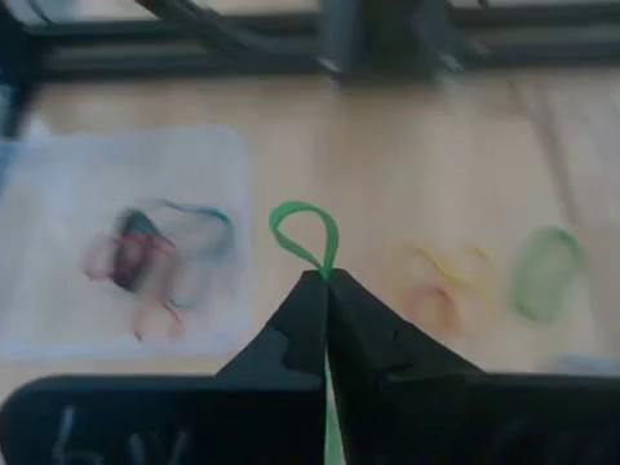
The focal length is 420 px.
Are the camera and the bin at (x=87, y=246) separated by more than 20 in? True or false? false
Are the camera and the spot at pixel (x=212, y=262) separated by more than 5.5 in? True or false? true
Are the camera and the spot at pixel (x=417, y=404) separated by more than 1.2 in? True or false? true
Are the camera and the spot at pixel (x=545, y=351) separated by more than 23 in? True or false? false
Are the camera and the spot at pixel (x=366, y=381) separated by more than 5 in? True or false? false
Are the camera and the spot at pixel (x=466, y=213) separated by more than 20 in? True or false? false
